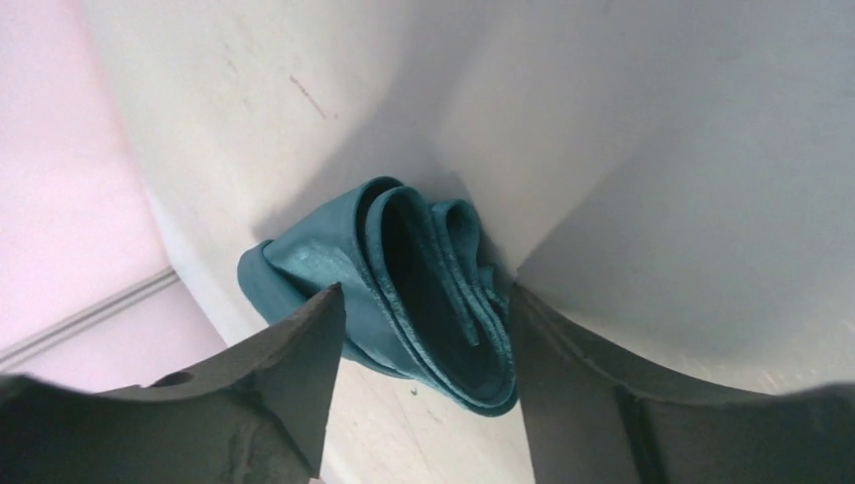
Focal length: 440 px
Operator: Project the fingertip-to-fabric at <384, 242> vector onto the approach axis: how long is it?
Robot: 1.7 cm
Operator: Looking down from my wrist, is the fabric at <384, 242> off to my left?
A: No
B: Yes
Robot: B: Yes
